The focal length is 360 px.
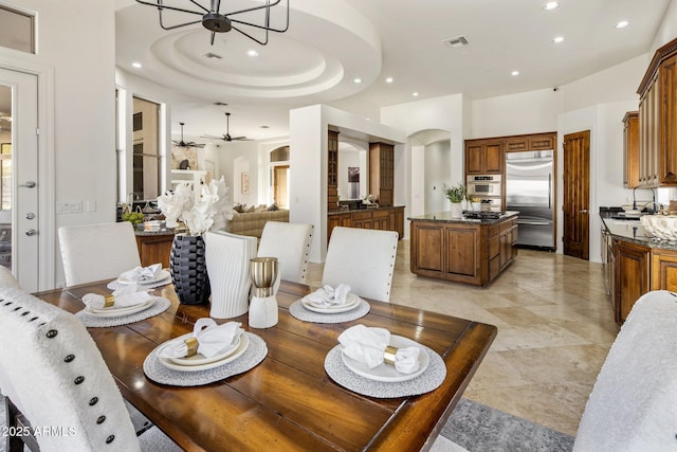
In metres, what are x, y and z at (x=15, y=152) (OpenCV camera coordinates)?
(-2.68, -0.61, 2.96)

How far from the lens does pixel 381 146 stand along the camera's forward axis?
8273mm

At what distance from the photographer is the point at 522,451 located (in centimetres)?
169

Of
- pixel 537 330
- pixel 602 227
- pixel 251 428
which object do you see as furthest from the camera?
pixel 602 227

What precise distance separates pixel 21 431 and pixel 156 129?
638 centimetres

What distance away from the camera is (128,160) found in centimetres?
571

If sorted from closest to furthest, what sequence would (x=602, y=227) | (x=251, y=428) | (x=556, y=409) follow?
(x=251, y=428) < (x=556, y=409) < (x=602, y=227)

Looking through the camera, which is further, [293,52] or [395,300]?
[293,52]

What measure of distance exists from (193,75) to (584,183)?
714 centimetres

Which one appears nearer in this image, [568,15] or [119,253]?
[119,253]

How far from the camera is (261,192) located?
42.6 feet

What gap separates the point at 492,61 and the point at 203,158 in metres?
10.8

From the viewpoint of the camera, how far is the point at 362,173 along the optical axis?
8.58 meters

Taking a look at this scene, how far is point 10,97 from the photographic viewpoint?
2920 mm

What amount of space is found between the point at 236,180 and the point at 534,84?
10.2 m

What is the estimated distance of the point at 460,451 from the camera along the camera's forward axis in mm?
1078

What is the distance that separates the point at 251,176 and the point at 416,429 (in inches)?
514

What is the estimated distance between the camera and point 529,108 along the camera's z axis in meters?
7.38

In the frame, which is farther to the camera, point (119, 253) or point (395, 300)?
point (395, 300)

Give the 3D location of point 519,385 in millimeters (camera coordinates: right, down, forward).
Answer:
(1147, 1010, 2260)

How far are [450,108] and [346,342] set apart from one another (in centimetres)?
756

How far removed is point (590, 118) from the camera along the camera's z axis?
6.06 meters

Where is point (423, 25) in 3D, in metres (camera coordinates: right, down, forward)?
(1.10, -2.57, 4.60)
